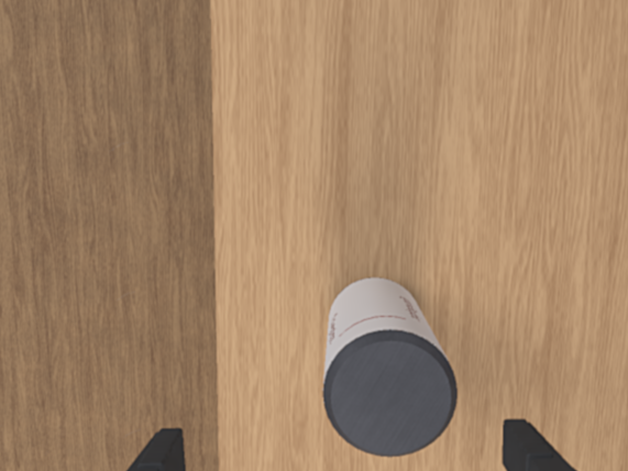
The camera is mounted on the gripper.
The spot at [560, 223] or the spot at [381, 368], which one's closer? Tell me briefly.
That would be the spot at [381, 368].

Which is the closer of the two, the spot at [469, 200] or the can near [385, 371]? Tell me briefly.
The can near [385, 371] sits closer.

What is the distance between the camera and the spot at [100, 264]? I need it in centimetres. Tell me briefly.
103.8cm from the camera.

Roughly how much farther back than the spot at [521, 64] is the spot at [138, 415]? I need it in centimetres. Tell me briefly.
Roughly 75.3cm.

